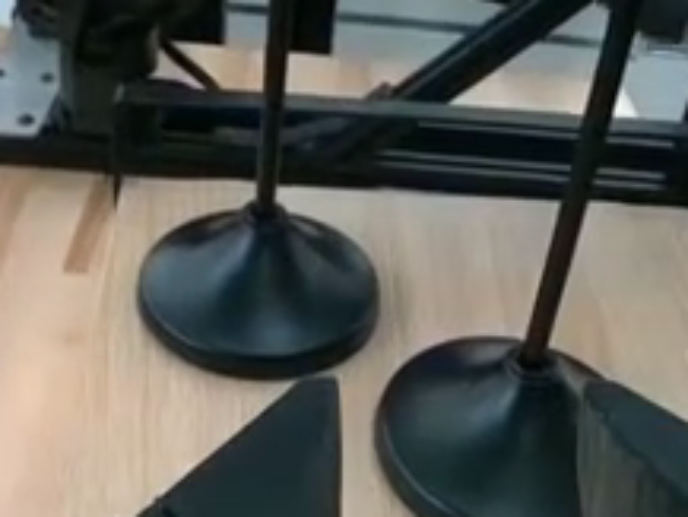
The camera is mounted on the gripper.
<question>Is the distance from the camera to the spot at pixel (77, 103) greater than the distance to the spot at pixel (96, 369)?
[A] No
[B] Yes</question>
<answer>[B]</answer>
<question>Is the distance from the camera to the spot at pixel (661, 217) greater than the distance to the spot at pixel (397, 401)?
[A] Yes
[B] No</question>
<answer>[A]</answer>
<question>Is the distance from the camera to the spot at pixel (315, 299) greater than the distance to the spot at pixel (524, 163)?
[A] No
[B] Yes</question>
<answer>[A]</answer>
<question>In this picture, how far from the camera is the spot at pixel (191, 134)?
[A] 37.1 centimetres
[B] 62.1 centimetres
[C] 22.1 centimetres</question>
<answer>[B]</answer>
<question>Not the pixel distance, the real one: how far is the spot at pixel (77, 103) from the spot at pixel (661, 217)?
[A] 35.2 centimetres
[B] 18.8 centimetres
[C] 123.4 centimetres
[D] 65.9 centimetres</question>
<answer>[A]</answer>
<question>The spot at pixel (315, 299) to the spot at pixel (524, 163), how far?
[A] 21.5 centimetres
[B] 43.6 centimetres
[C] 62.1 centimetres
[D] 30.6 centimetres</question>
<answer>[A]</answer>
